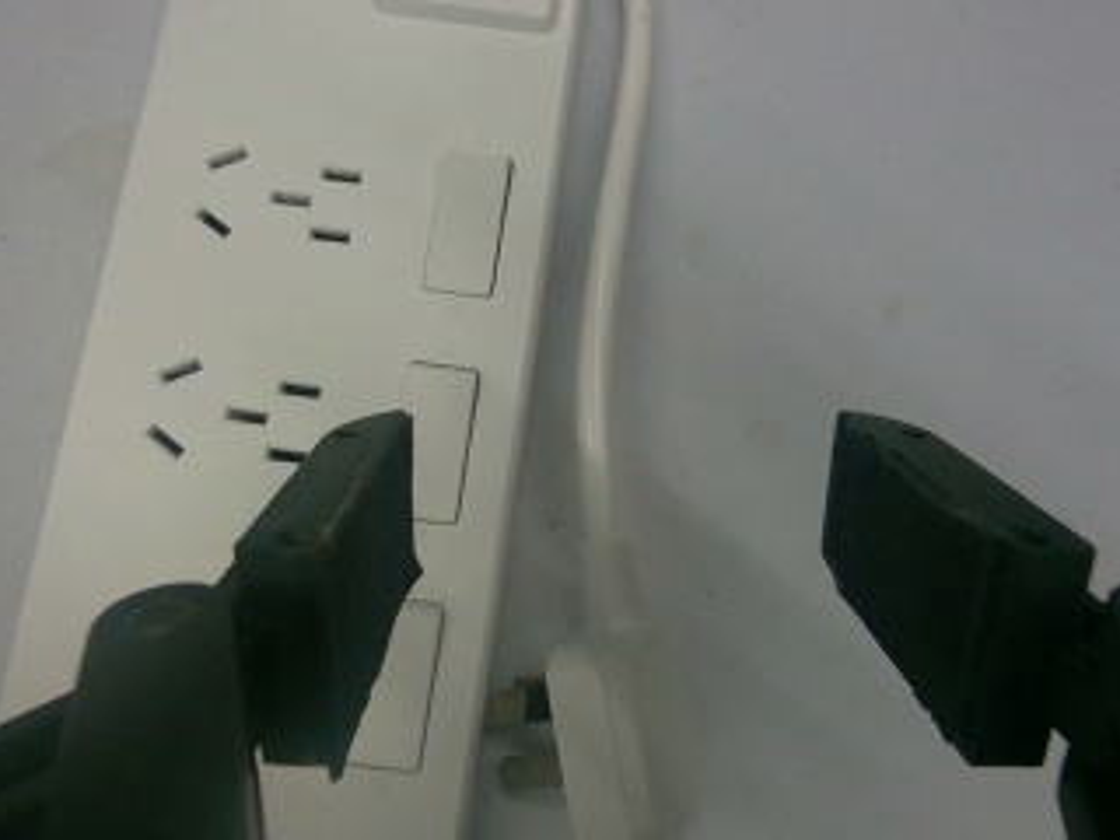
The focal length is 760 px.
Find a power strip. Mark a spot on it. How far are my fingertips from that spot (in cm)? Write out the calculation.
Where the fingertips would meet: at (612, 463), depth ≈ 11.2 cm
Power strip: at (323, 285), depth ≈ 14.8 cm
Ahead = object depth - fingertip depth = 14.8 - 11.2 = 3.6 cm
Right of the fingertips ≈ -5.3 cm
Down from the fingertips ≈ -3.3 cm
Straight-line distance = √(ahead² + right² + down²) = √(3.6² + (-5.3)² + (-3.3)²) = 7.2 cm
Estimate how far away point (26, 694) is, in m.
0.127
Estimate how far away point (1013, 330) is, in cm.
17.2
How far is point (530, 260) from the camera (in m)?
0.149
